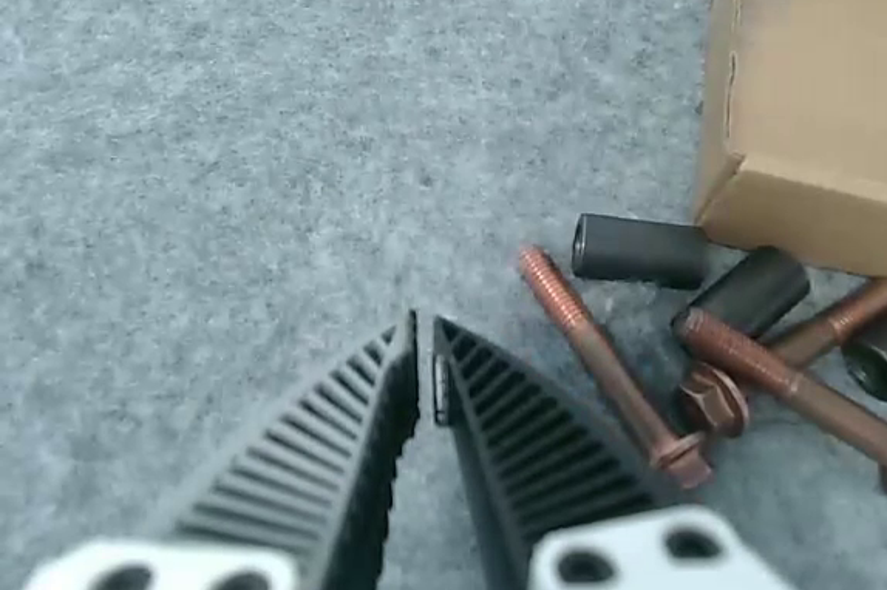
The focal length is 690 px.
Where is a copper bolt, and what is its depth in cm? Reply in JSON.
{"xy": [671, 453], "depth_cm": 15.7}
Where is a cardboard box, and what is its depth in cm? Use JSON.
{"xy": [846, 141], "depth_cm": 21.1}
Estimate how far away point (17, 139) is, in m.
0.21
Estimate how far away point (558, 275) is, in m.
0.18
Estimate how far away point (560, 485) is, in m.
0.09
